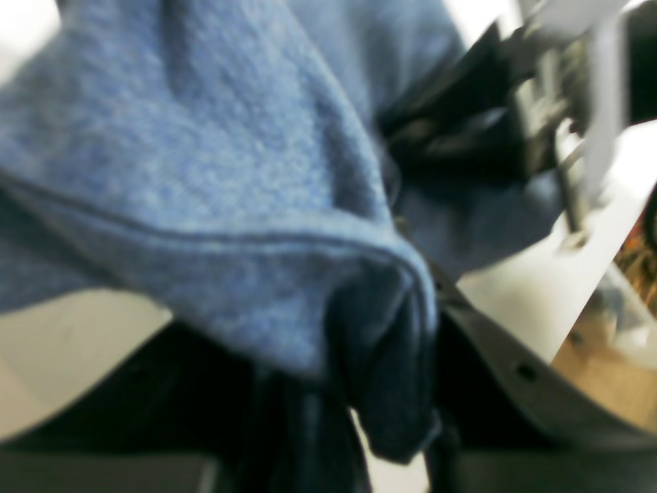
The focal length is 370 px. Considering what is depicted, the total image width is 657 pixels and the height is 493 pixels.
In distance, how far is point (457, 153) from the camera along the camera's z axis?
186 millimetres

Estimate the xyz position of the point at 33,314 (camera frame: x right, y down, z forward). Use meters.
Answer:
(-0.134, 0.031, 0.170)

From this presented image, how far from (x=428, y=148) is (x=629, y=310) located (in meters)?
1.596

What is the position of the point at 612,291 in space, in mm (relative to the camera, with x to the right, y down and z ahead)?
(1038, 164, 1325)

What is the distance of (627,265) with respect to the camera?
1422 mm

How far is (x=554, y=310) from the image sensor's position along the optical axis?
0.279m

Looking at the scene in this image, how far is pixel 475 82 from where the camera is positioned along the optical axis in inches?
7.04

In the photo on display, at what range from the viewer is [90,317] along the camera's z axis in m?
0.175

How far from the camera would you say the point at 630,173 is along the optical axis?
1.076 ft

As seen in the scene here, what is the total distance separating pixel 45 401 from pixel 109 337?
0.119 ft

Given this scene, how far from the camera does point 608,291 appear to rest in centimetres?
133.3

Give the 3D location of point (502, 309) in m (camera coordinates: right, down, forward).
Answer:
(0.125, 0.045, 0.262)

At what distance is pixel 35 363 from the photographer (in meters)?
0.167

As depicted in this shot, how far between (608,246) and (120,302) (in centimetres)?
36.2

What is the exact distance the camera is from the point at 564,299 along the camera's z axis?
28.4 centimetres
